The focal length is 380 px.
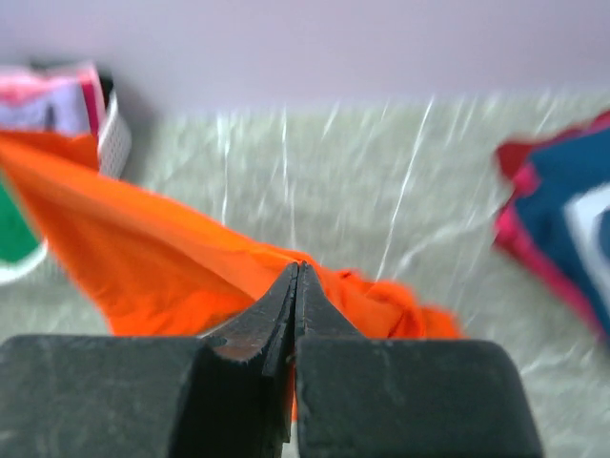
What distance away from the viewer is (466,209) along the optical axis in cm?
49.5

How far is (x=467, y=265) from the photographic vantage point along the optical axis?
462 millimetres

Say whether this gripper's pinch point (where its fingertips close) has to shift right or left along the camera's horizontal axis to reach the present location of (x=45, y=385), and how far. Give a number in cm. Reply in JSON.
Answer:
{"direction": "left", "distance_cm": 1.7}

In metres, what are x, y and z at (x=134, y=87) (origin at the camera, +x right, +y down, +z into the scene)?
(-0.307, -0.242, 0.644)

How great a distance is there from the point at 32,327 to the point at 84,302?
0.09m

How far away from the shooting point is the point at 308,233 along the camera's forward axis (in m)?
0.53

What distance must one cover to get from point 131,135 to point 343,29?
0.43 meters

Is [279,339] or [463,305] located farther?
[463,305]

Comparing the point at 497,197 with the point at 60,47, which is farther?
the point at 60,47

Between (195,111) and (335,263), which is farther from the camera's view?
(195,111)

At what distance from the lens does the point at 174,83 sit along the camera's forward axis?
24.65 inches

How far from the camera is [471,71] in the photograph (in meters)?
0.54

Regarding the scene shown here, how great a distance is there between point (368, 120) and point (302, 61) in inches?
5.32

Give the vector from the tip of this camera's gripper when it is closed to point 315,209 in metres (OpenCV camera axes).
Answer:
(0.009, -0.044, 0.393)

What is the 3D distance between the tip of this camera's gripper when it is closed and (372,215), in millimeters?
382

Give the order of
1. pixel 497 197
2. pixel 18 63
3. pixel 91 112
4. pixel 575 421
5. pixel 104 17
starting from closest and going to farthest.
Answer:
pixel 575 421
pixel 497 197
pixel 104 17
pixel 91 112
pixel 18 63

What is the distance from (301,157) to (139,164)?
29.3 cm

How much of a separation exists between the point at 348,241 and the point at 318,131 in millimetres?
203

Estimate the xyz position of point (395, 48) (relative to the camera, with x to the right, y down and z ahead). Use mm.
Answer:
(116, -251, 523)

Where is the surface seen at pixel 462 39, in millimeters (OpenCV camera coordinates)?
(202, -252, 500)

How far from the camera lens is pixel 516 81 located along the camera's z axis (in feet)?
1.79

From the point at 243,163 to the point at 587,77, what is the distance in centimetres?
52.1

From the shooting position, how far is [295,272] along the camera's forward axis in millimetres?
135

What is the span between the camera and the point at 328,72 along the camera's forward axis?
1.880 ft

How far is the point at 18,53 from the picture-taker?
61.2cm

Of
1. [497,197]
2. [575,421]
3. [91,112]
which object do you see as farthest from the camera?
[91,112]

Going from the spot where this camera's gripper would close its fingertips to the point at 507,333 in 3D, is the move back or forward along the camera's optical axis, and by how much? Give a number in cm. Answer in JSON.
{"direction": "forward", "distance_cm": 27.0}
